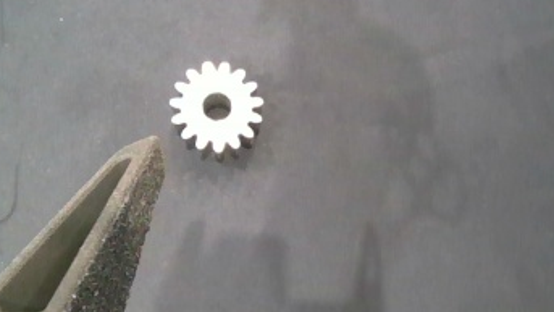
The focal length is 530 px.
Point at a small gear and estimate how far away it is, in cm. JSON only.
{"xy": [218, 118], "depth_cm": 30.6}
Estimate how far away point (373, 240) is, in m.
0.329
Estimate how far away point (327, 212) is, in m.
0.326
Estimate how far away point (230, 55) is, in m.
0.327
